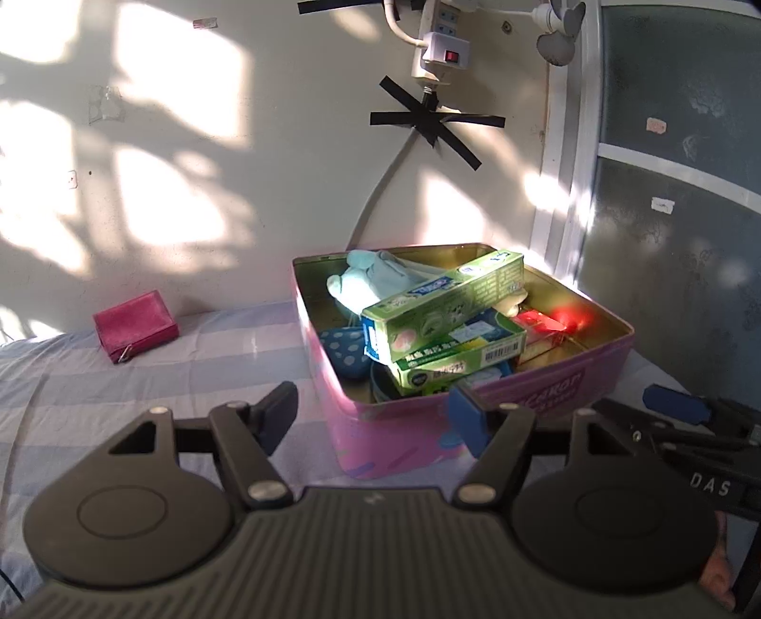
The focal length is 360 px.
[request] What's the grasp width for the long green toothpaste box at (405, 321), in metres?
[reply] 0.043
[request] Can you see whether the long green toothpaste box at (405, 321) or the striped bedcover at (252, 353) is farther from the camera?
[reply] striped bedcover
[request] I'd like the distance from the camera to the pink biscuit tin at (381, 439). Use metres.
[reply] 0.192
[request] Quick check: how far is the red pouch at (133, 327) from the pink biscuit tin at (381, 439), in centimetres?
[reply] 29.7
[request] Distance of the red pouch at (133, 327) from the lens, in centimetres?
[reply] 32.0
